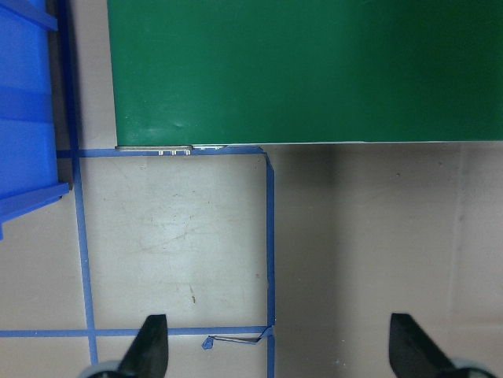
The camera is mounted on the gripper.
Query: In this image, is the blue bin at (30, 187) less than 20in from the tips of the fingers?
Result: Yes
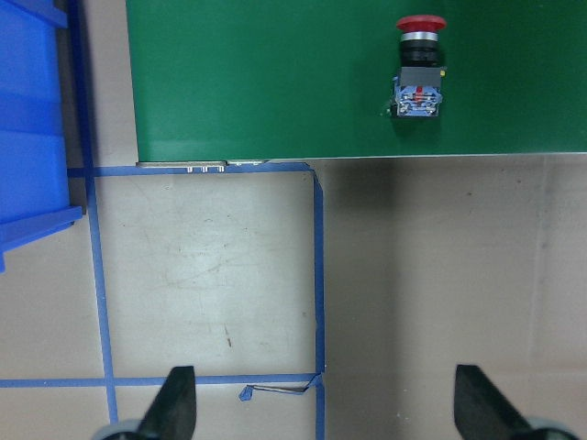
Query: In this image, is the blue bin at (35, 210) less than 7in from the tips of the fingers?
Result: No
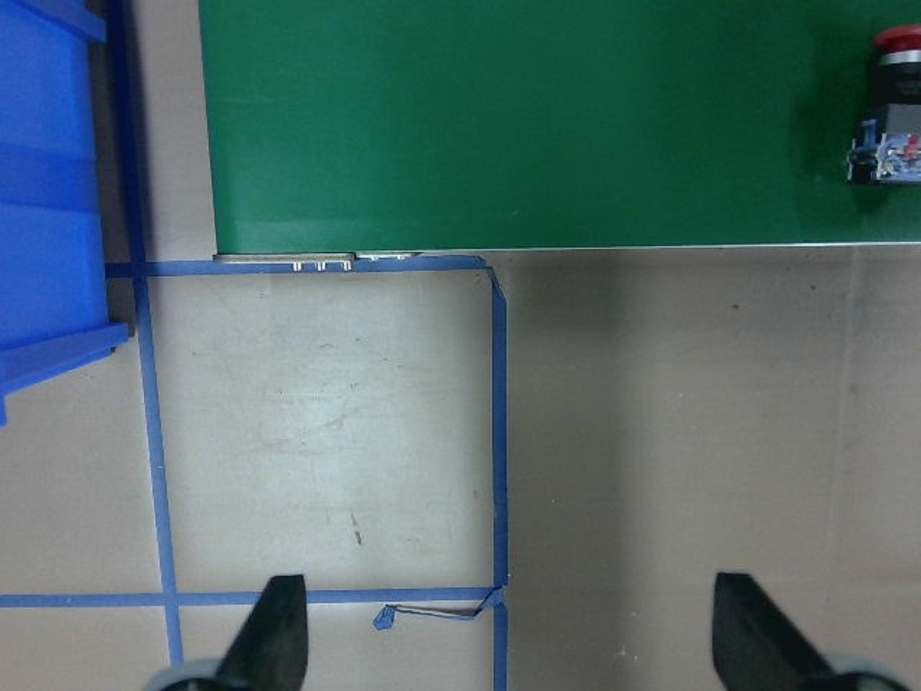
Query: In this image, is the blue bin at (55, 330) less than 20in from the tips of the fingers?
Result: Yes
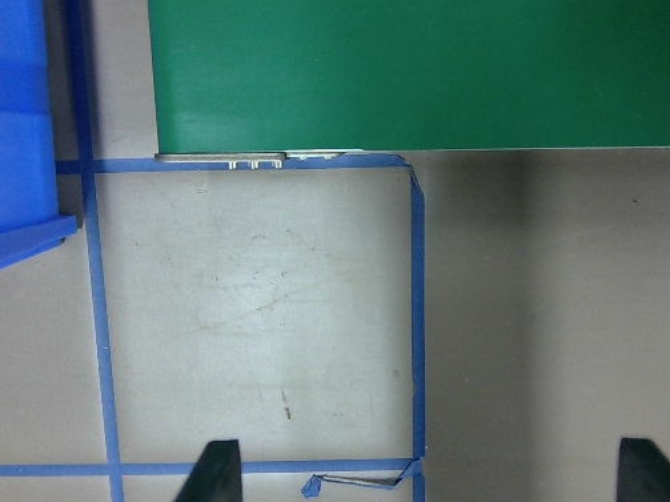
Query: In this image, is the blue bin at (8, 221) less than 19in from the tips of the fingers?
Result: Yes
